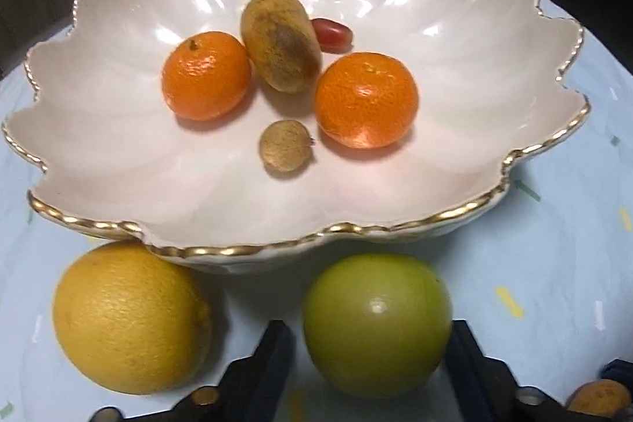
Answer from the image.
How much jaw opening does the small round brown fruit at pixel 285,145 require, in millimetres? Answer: approximately 22 mm
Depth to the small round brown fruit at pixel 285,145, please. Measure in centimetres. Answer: approximately 13.7 cm
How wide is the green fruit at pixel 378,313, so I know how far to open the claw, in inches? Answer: approximately 1.7 in
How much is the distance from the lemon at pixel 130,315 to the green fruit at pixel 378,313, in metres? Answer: approximately 0.070 m
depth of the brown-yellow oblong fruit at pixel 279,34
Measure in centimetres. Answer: approximately 12.5 cm
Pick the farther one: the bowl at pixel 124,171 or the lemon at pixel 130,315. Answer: the bowl
